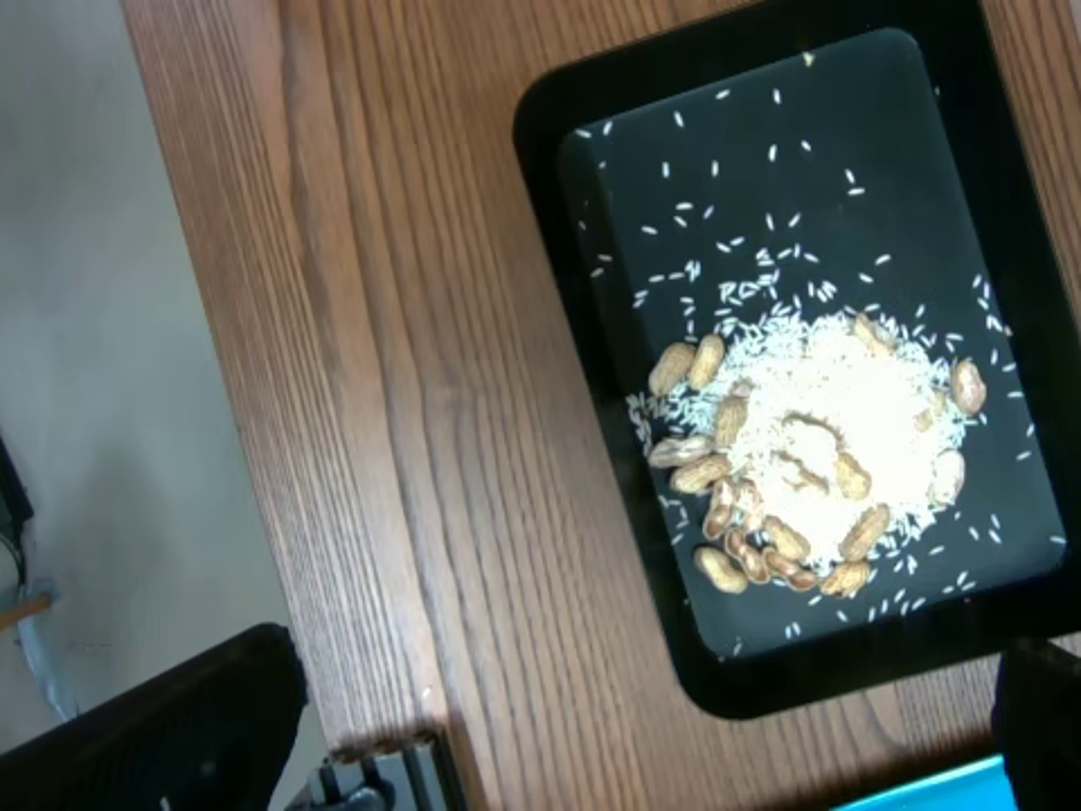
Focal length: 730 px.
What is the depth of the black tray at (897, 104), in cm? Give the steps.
Actual size ≈ 19.4 cm
Opposite edges: (597, 412), (1057, 275)
Size in pixels = √((1057 − 597)² + (412 − 275)²) = 480 px
Depth = focal length × actual size ÷ size in pixels = 730 × 19.4 ÷ 480 = 29.5 cm
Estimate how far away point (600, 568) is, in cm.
33.4
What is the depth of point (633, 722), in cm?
33.5
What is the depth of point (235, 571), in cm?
115.8
